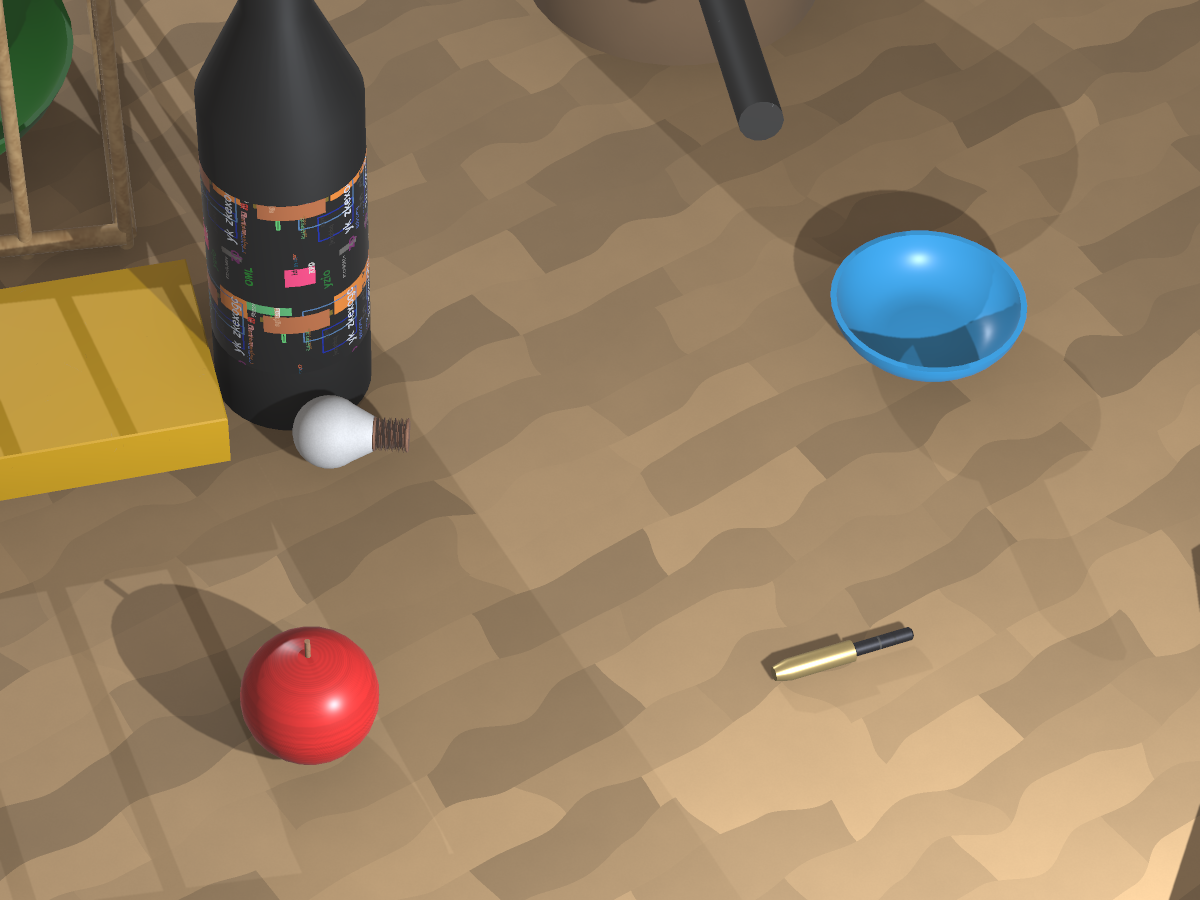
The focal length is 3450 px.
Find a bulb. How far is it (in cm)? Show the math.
Pixel: (344, 432)
Endpoints: (293, 432), (409, 432)
Apparent span = 409 - 293 = 116 px
Physical span: about 5.4 cm
Depth = focal length * physical span / apparent span = 3450 * 5.4 / 116 = 160.6 cm
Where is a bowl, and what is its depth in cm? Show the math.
Pixel: (928, 305)
Endpoints: (832, 306), (1026, 306)
Apparent span = 1026 - 832 = 194 px
Physical span: about 9.5 cm
Depth = focal length * physical span / apparent span = 3450 * 9.5 / 194 = 168.9 cm
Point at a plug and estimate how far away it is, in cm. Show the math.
Pixel: (835, 655)
Endpoints: (772, 674), (912, 632)
Apparent span = sqrt((912 - 772)^2 + (674 - 632)^2) = 146 px
Physical span: about 6.9 cm
Depth = focal length * physical span / apparent span = 3450 * 6.9 / 146 = 163.0 cm
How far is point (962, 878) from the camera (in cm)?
149.6
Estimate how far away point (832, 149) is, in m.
1.798
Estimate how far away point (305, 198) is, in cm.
154.3
